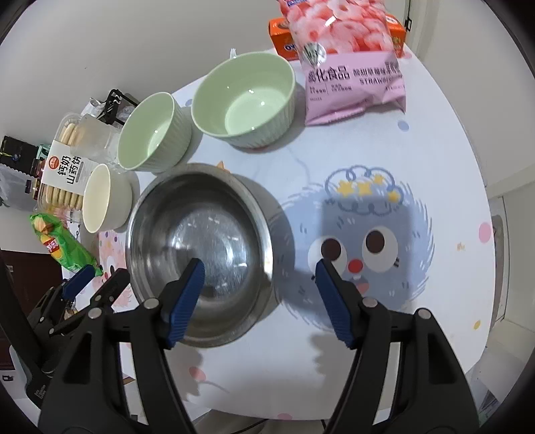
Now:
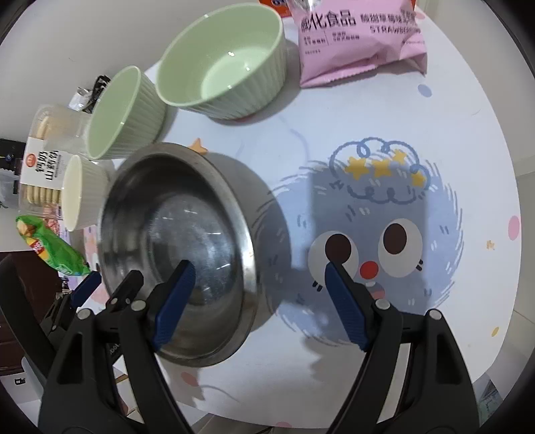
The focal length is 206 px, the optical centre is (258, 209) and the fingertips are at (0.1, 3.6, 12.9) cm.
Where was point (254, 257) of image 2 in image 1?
[272, 257]
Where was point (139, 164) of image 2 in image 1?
[176, 178]
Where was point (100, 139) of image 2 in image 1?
[130, 153]
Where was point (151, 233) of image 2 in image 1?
[175, 238]
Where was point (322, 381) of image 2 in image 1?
[323, 373]
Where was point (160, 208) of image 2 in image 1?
[186, 216]
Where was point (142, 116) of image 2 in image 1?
[173, 137]
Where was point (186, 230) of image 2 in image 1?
[209, 235]
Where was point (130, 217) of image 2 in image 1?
[158, 223]
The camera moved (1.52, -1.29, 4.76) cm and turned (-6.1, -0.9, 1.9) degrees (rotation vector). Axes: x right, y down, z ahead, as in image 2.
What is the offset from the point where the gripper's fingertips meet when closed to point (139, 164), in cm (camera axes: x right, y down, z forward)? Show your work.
In image 1: (176, 178)
Lens distortion: too large to triangulate
Depth ≈ 15.1 cm
Right of the camera ≈ -10.1 cm
Down from the camera ≈ -3.9 cm
Offset = (right, down, depth) - fingertips = (-10.1, -3.9, 15.1) - (0.1, 3.6, 12.9) = (-10.2, -7.5, 2.2) cm
Between the fingers? no
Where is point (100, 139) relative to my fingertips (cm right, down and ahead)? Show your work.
In image 1: (130, 153)
Lens distortion: too large to triangulate
Depth ≈ 19.7 cm
Right of the camera ≈ -20.6 cm
Down from the camera ≈ -9.1 cm
Offset = (right, down, depth) - fingertips = (-20.6, -9.1, 19.7) - (0.1, 3.6, 12.9) = (-20.7, -12.7, 6.8) cm
Between the fingers? no
